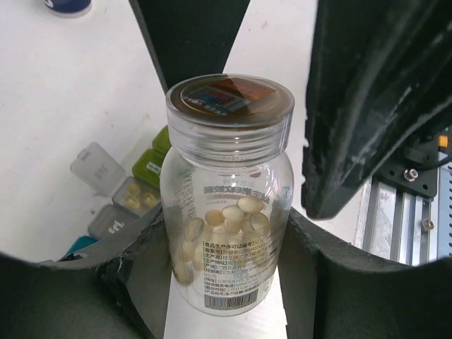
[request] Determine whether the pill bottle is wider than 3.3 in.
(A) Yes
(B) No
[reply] B
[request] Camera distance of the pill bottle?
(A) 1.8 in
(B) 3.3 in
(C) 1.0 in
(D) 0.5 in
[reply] B
